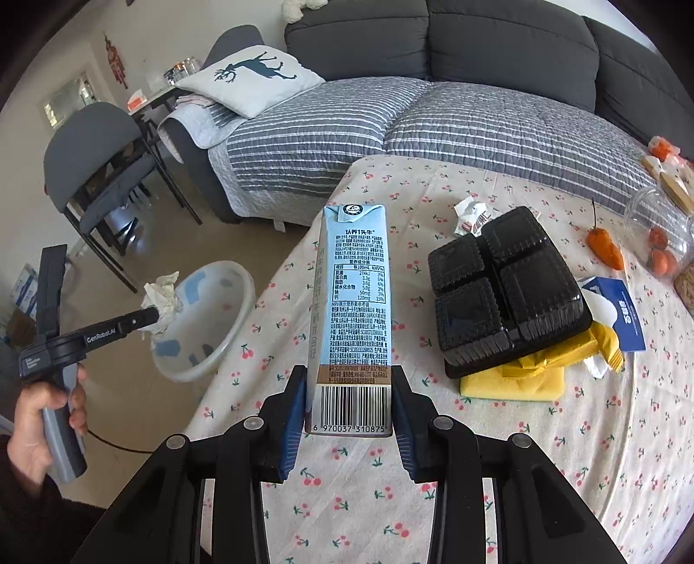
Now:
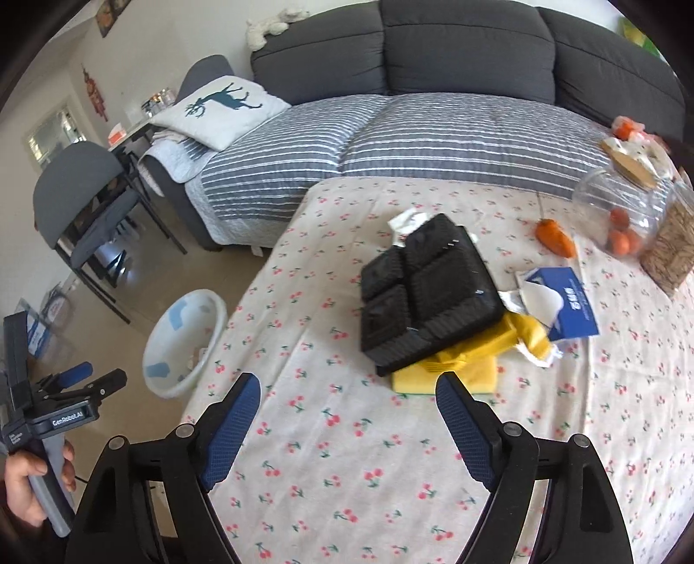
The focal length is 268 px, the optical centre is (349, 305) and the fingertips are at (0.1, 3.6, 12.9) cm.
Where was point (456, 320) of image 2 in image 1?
[548, 324]
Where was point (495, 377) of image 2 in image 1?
[563, 386]
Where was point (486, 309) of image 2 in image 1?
[576, 315]
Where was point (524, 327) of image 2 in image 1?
[605, 338]
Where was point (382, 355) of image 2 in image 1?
[462, 354]
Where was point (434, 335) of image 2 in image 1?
[522, 337]
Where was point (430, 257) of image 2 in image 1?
[518, 252]
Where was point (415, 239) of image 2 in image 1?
[497, 230]
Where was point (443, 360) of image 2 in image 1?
[524, 365]
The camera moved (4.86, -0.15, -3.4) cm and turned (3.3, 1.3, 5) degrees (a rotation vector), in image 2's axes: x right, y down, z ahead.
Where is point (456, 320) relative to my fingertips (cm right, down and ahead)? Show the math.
Match in image 1: (548, 324)
Lens distortion: too large to triangulate
Depth by eye ~ 16.6 cm
Right of the camera ~ 7.0 cm
Down from the camera ~ 1.0 cm
Offset = (right, down, depth) - fingertips = (7.0, 1.0, 16.6) - (0.1, 3.6, 12.9) = (6.9, -2.6, 3.7) cm
Is that point where the fingertips would close? no
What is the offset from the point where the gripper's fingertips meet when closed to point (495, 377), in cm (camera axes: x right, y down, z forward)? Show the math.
Match in image 1: (563, 386)
Lens distortion: too large to triangulate
Depth by eye ~ 18.3 cm
Right of the camera ~ 11.5 cm
Down from the camera ~ 5.7 cm
Offset = (right, down, depth) - fingertips = (11.5, 5.7, 18.3) - (0.1, 3.6, 12.9) = (11.4, 2.1, 5.4) cm
Is that point where the fingertips would close? no
